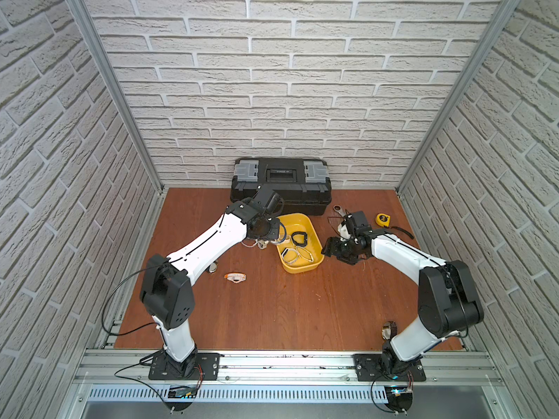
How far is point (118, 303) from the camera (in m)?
0.93
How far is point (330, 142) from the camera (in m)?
1.09
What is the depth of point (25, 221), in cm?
57.1
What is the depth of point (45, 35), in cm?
61.6
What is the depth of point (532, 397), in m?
0.65
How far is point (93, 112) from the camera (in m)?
0.80
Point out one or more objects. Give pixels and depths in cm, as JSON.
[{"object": "yellow tape measure", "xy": [384, 220], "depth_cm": 108.5}]
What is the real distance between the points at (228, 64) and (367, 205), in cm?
82.5
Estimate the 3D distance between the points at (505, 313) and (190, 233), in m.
1.08
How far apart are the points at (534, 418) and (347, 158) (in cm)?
97.9
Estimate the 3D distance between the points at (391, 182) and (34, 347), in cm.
141.5
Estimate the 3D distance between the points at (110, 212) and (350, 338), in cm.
91.7
